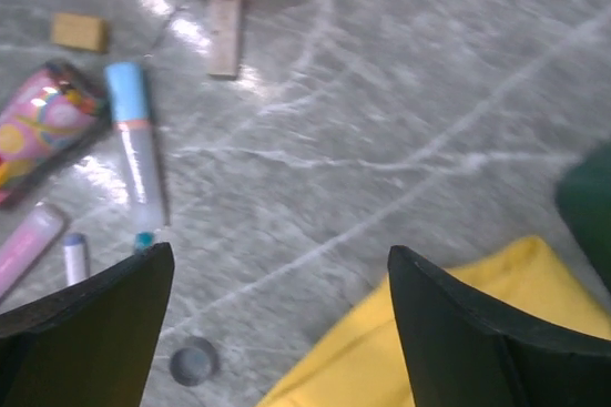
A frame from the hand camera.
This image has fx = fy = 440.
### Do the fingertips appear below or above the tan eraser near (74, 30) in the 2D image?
The fingertips appear below the tan eraser near (74, 30) in the 2D image.

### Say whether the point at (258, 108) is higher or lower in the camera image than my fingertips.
The point at (258, 108) is higher in the camera image.

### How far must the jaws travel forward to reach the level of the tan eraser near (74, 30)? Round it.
Approx. 8 in.

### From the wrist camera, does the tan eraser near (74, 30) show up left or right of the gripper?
The tan eraser near (74, 30)? left.

